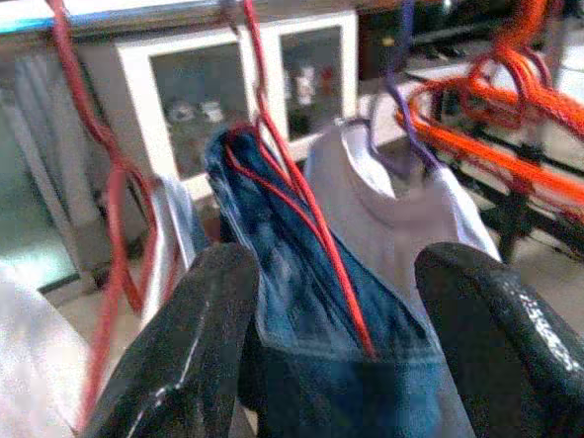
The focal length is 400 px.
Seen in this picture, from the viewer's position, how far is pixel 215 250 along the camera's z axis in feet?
0.31

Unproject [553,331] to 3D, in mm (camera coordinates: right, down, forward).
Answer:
(41, 18, 62)

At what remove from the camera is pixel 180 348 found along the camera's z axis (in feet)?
0.21

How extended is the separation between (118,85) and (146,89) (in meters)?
0.07

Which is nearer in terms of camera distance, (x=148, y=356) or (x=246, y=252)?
(x=148, y=356)

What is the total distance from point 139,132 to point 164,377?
889 millimetres

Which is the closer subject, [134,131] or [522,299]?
[522,299]

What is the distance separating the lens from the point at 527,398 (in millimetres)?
61

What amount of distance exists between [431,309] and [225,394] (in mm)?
53

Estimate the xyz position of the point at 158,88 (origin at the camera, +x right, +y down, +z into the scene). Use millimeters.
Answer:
(-299, -293, 911)

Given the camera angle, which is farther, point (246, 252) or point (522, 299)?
point (246, 252)

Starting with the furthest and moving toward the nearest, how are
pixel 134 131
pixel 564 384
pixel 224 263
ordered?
pixel 134 131
pixel 224 263
pixel 564 384

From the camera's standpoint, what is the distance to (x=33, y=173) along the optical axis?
1045 millimetres

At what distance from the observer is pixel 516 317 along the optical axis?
0.213ft

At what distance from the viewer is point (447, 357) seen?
0.09 meters

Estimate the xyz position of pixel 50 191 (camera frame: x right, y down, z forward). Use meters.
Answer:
(-0.639, -0.073, 1.079)

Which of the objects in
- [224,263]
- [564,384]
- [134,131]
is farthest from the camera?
[134,131]

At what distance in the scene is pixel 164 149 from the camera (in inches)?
35.55

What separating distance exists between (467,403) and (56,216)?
122.7 cm

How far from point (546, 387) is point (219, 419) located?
0.05 meters

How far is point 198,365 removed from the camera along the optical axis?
0.200ft

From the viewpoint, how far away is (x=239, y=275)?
0.09m

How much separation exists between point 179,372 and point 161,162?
90.6cm
